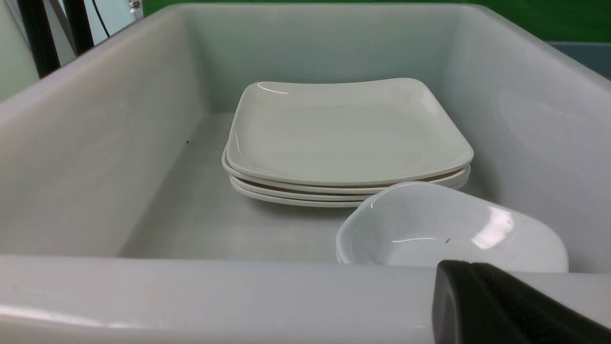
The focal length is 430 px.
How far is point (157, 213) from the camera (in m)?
0.402
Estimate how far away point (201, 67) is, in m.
0.570
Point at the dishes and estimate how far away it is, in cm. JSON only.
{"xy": [444, 229], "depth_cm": 30.4}
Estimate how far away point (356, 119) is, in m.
0.501
